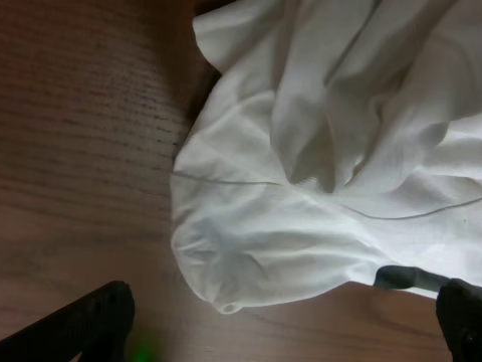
How far do the fingertips need to slide left or right to match up with the white garment @ [395, 146]?
=> Right 27 mm.
